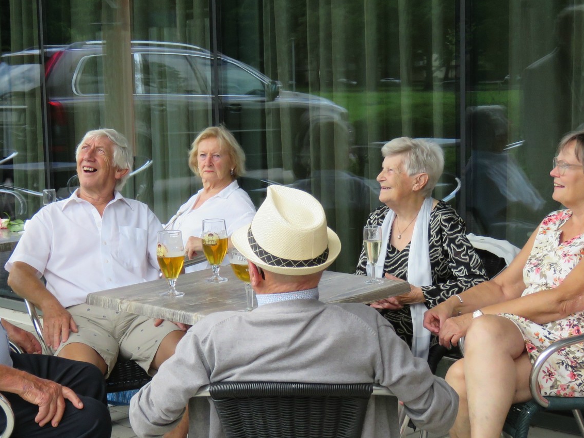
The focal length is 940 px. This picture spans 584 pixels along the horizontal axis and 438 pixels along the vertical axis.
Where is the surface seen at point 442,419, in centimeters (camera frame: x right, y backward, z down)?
(36, -230, 49)

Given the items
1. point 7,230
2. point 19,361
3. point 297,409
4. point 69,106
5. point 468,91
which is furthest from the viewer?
point 69,106

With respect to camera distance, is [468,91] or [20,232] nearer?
[468,91]

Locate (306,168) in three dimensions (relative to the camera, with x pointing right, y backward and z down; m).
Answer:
(0.08, -5.15, -0.28)

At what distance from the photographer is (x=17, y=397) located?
2738 millimetres

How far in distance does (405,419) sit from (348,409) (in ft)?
4.24

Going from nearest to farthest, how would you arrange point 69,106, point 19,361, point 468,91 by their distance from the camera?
1. point 19,361
2. point 468,91
3. point 69,106

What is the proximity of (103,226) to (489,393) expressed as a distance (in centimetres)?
170

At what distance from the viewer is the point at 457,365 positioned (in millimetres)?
3204

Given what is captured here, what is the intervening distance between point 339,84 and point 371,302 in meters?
1.87

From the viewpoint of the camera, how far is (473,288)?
3.54 m

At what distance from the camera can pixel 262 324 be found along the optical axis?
2.16 m

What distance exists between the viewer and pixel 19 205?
6859mm

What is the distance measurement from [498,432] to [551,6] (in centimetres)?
201

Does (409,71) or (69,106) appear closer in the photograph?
(409,71)

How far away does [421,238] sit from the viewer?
361cm

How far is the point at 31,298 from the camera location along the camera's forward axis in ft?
12.0

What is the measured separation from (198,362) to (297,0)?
327 cm

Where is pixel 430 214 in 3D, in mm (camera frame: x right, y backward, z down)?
(534, -3647, -19)

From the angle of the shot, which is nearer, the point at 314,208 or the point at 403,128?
the point at 314,208

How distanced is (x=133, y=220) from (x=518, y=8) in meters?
1.94

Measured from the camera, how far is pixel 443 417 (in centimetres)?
230

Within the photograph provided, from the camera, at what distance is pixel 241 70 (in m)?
5.41
